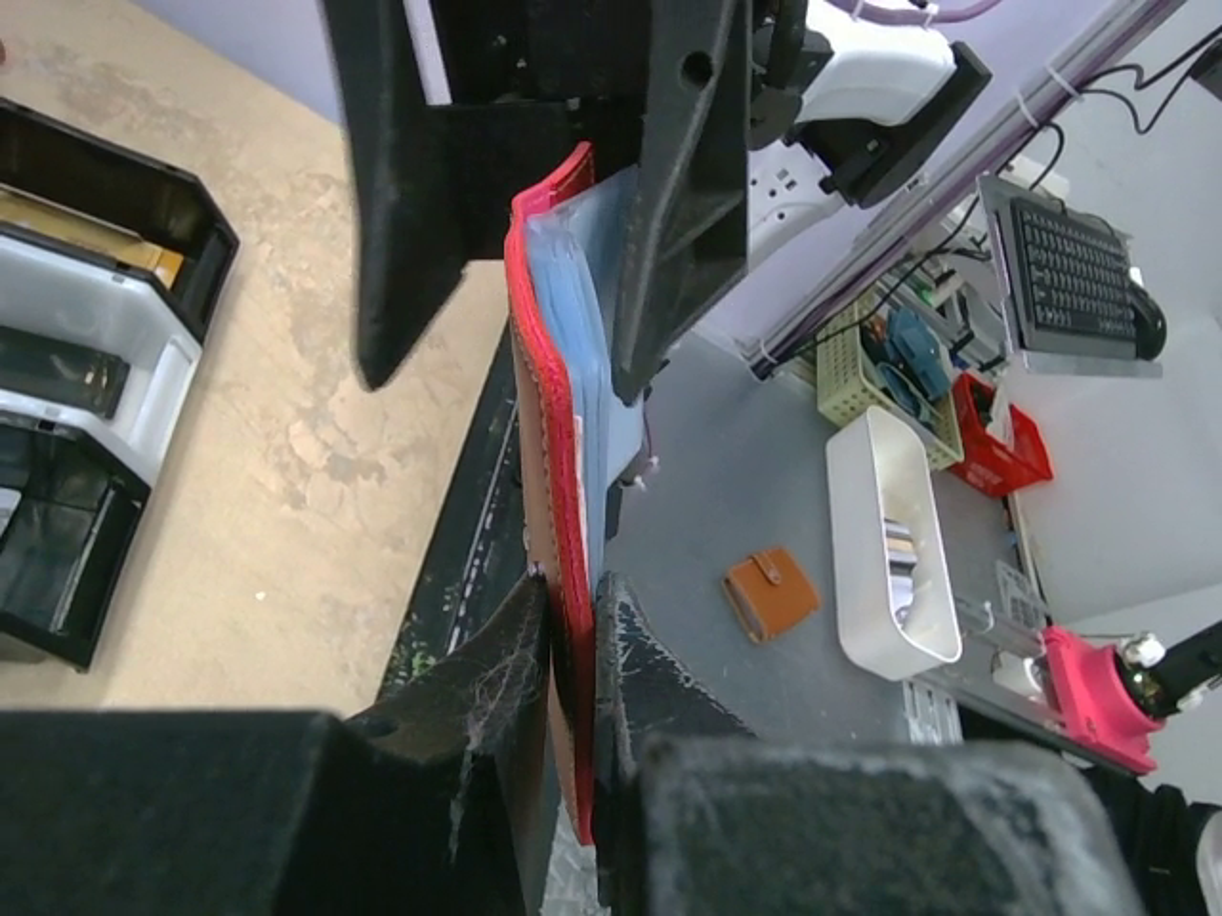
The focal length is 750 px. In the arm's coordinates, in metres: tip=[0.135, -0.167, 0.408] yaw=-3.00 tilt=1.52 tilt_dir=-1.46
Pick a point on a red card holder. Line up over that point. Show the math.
Red card holder: pixel (545, 399)
Going straight down, the gripper lands at: (239, 892)
Gap right in the image ≈ -0.030 m, after correcting for the viewing angle (in raw pixels, the point is right of the landing spot)
Gap up in the image ≈ 0.001 m
Image right, in the arm's axes = (cos(yaw), sin(yaw)) = (cos(-3.00), sin(-3.00)) = (-0.990, -0.141)
Image up, in the arm's axes = (-sin(yaw), cos(yaw)) = (0.141, -0.990)
Move = gap right × image right + gap up × image up = -0.030 × (-0.990, -0.141) + 0.001 × (0.141, -0.990) = (0.030, 0.003) m
Goal = tip + move = (0.135, -0.167) + (0.030, 0.003) = (0.165, -0.164) m
Distance to move = √(0.030² + 0.003²) = 0.030 m
Lined up before the move (within 0.02 m)? 0.030 ≥ 0.02, so no
